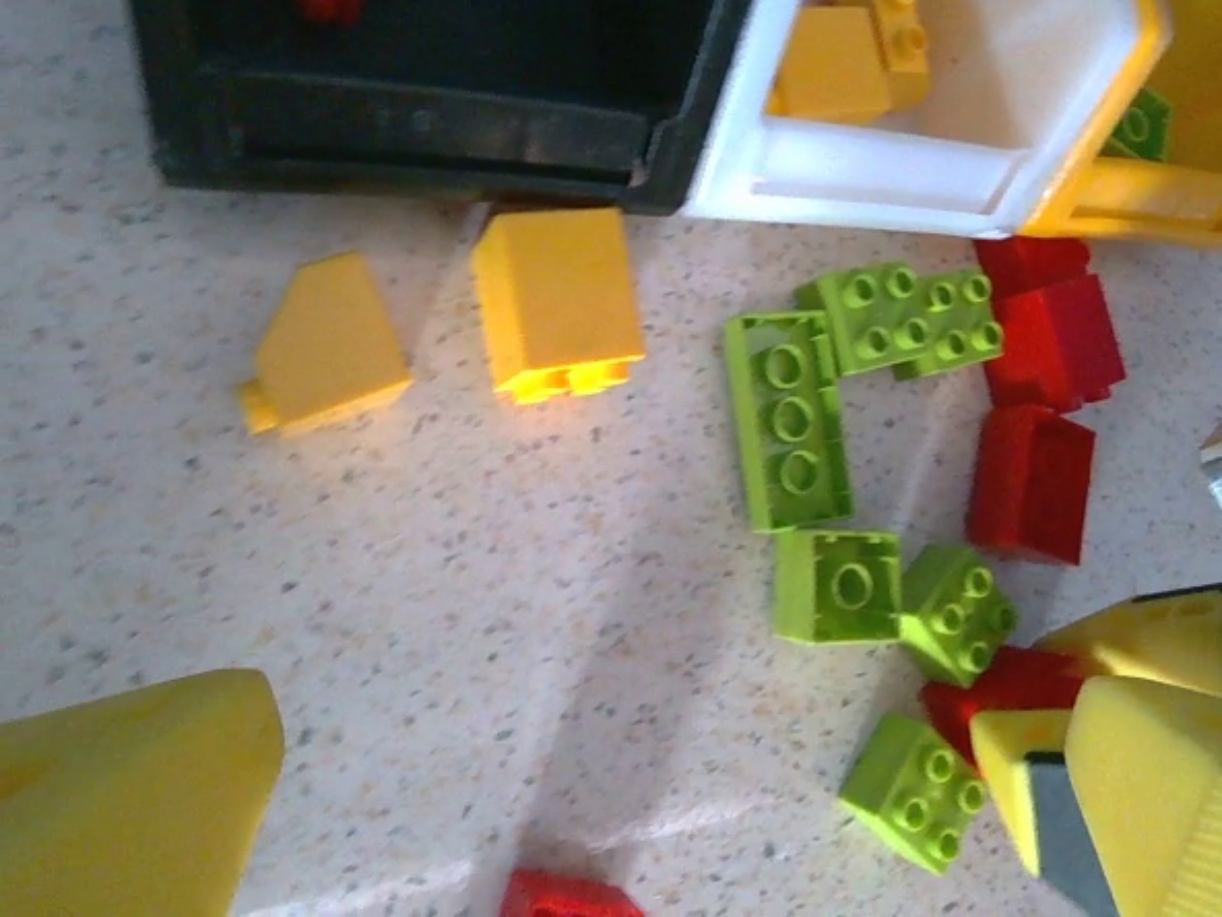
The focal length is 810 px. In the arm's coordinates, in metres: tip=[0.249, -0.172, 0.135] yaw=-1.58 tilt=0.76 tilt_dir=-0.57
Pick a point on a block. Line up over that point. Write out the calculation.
Block: pixel (333, 364)
Where the gripper would land: (453, 617)
Error right in the image ≈ -0.034 m
Error up in the image ≈ 0.056 m
Image right, in the arm's axes = (cos(yaw), sin(yaw)) = (cos(-1.58), sin(-1.58)) = (-0.009, -1.000)
Image up, in the arm's axes = (-sin(yaw), cos(yaw)) = (1.000, -0.009)
Move = error right × image right + error up × image up = -0.034 × (-0.009, -1.000) + 0.056 × (1.000, -0.009) = (0.056, 0.033) m
New position = tip + move = (0.249, -0.172) + (0.056, 0.033) = (0.305, -0.139) m
Distance to move = √(0.056² + 0.033²) = 0.065 m
Lined up to begin with (within 0.02 m)? 0.065 ≥ 0.02, so no
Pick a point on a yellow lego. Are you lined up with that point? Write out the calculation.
Yellow lego: pixel (562, 327)
Where the gripper would land: (453, 617)
Error right in the image ≈ 0.016 m
Error up in the image ≈ 0.069 m
Image right, in the arm's axes = (cos(yaw), sin(yaw)) = (cos(-1.58), sin(-1.58)) = (-0.009, -1.000)
Image up, in the arm's axes = (-sin(yaw), cos(yaw)) = (1.000, -0.009)
Move = error right × image right + error up × image up = 0.016 × (-0.009, -1.000) + 0.069 × (1.000, -0.009) = (0.069, -0.017) m
New position = tip + move = (0.249, -0.172) + (0.069, -0.017) = (0.318, -0.189) m
Distance to move = √(0.069² + (-0.017)²) = 0.071 m
Lined up (within 0.02 m)? 0.071 ≥ 0.02, so no
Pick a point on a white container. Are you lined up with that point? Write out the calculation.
White container: pixel (1028, 7)
Where the gripper would land: (453, 617)
Error right in the image ≈ 0.151 m
Error up in the image ≈ 0.179 m
Image right, in the arm's axes = (cos(yaw), sin(yaw)) = (cos(-1.58), sin(-1.58)) = (-0.009, -1.000)
Image up, in the arm's axes = (-sin(yaw), cos(yaw)) = (1.000, -0.009)
Move = error right × image right + error up × image up = 0.151 × (-0.009, -1.000) + 0.179 × (1.000, -0.009) = (0.178, -0.153) m
New position = tip + move = (0.249, -0.172) + (0.178, -0.153) = (0.427, -0.325) m
Distance to move = √(0.178² + (-0.153)²) = 0.235 m
Lined up (within 0.02 m)? 0.235 ≥ 0.02, so no
